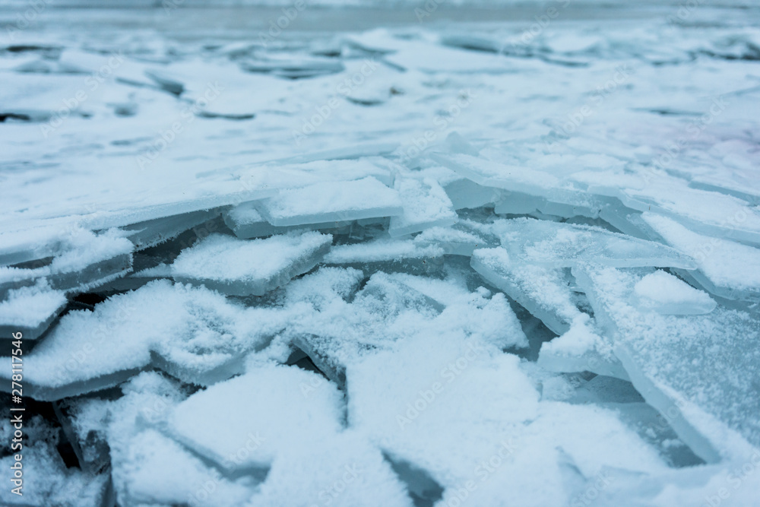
<question>Of the ice shard near 249,261 and the broken ice slab near 476,429, which sits deeper in the scene? Reply in plain English.</question>
<answer>The ice shard, I'd say.</answer>
<question>The cracked ice sheet near 392,315 or the ice shard near 249,261: which one's larger? Reply in plain English.</question>
<answer>Probably the cracked ice sheet.</answer>
<question>Sanity check: how long is the broken ice slab near 476,429 really, in cm? Reply in plain English.</question>
<answer>Somewhere around 46.5 centimeters.</answer>
